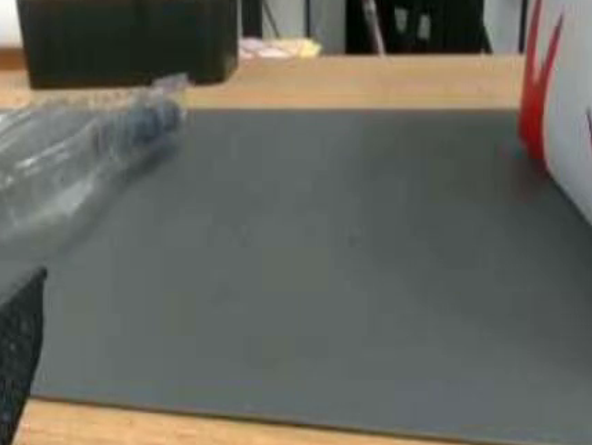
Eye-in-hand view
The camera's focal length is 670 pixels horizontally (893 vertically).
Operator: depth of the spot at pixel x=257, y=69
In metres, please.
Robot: 0.800
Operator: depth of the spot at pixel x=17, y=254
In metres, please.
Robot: 0.367
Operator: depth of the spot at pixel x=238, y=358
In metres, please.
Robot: 0.272
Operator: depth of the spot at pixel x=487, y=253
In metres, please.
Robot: 0.349
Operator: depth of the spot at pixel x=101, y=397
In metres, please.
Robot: 0.252
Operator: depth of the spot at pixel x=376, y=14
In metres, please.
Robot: 2.744
